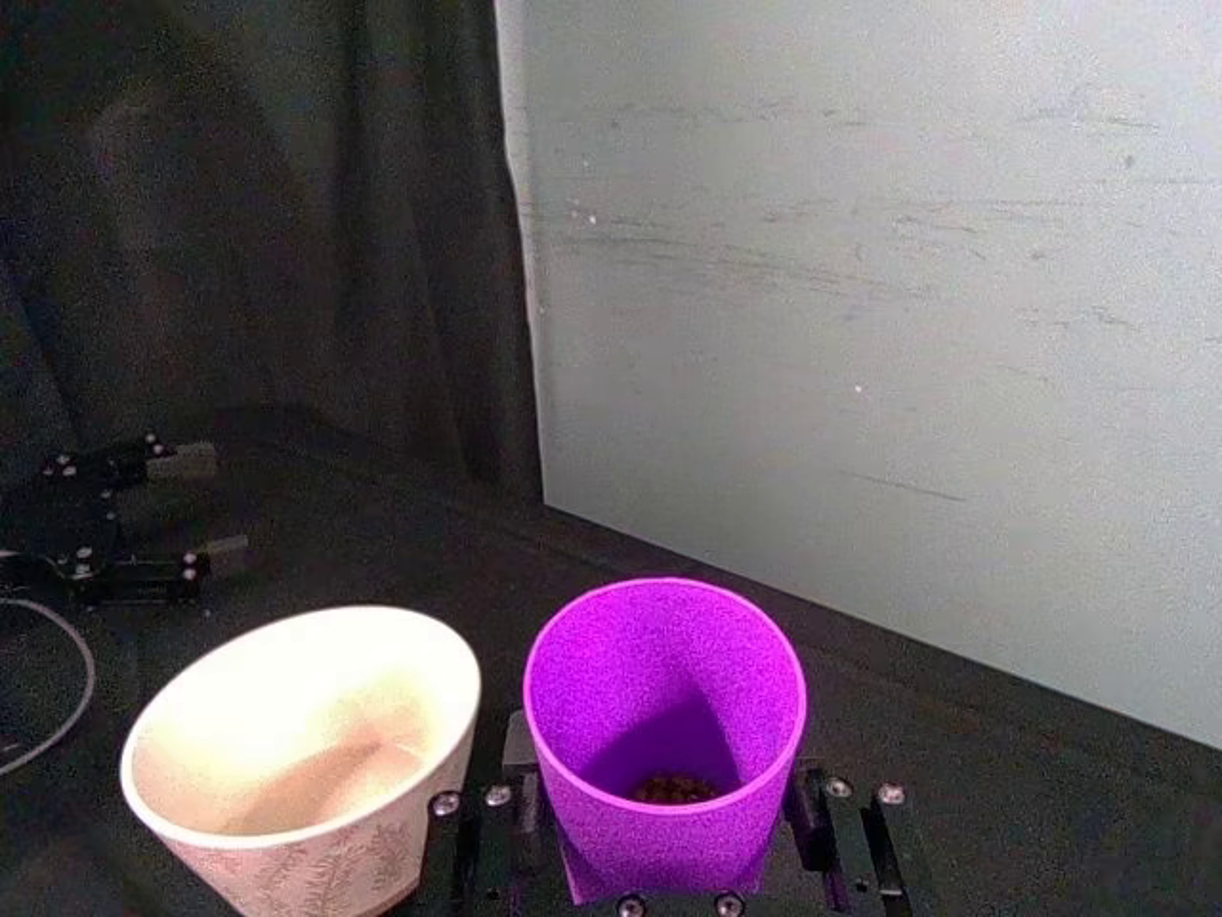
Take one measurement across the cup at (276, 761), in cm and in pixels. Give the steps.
Physical size ≈ 12.7 cm
Endpoints: (121, 761), (466, 761)
Apparent size = 466 − 121 = 345 px
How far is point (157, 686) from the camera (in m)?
0.436
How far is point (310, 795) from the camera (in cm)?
33.8
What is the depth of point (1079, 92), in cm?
54.5
